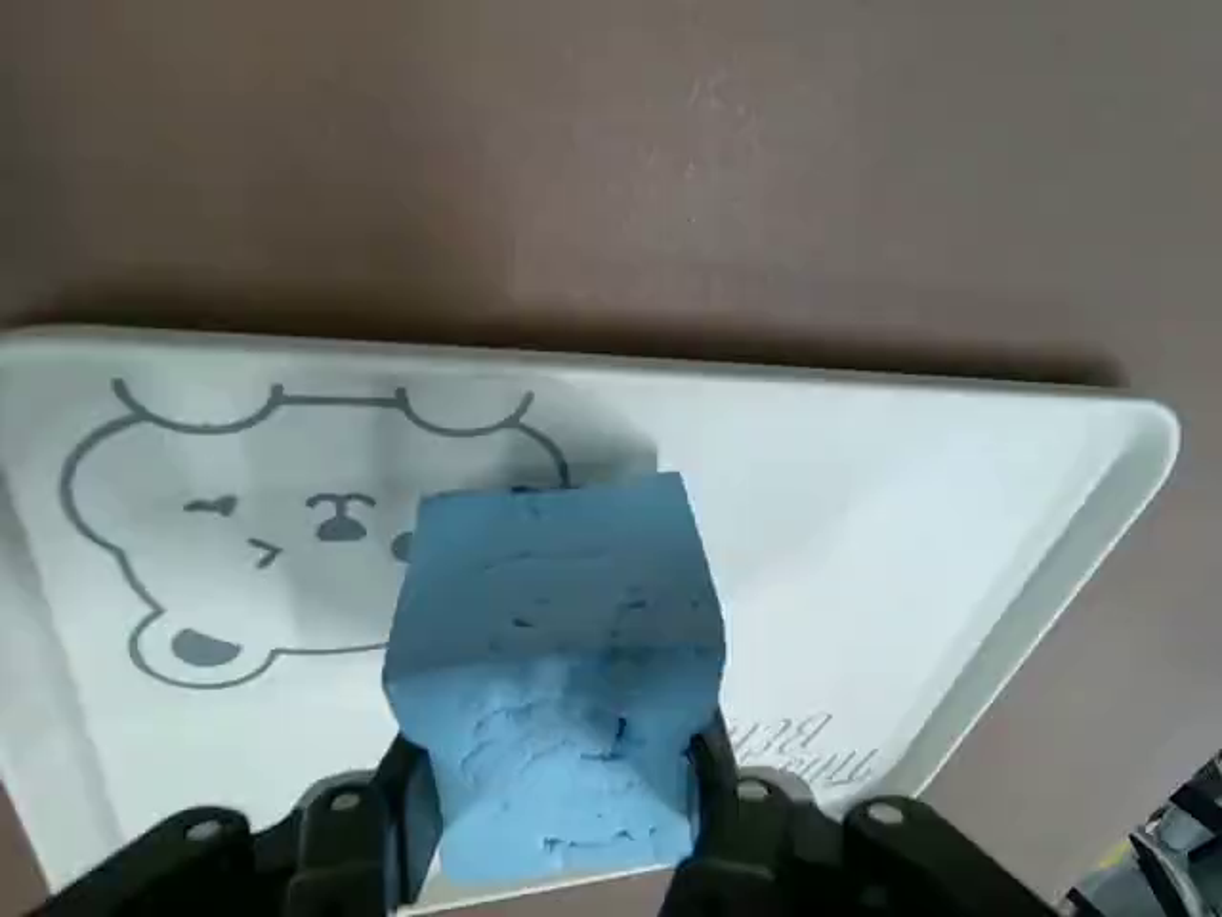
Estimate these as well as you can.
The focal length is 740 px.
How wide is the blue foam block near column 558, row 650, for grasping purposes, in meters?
0.055
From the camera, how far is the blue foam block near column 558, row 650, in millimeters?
122
